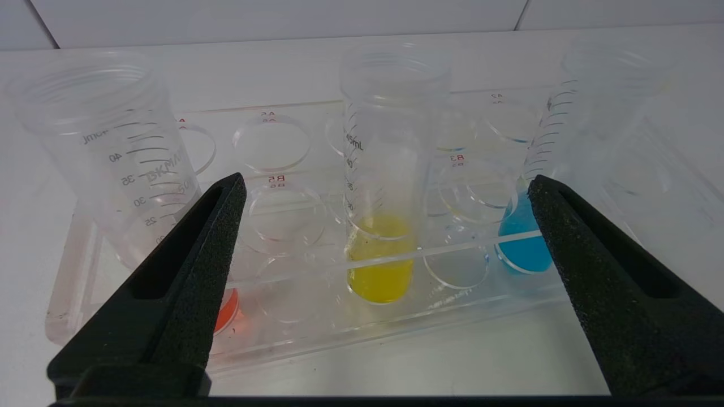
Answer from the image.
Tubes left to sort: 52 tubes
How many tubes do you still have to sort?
I still have 52 tubes to sort.

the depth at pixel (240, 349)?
6.6 inches

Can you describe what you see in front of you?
I see a clear plastic rack on a white surface holding three clear tubes with orange-red, yellow and blue liquid, with my two black gripper fingers in the foreground.

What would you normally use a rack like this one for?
Holding tubes upright.

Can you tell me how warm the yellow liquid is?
No, I can't tell from a photo.

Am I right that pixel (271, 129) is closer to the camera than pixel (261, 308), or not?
nope

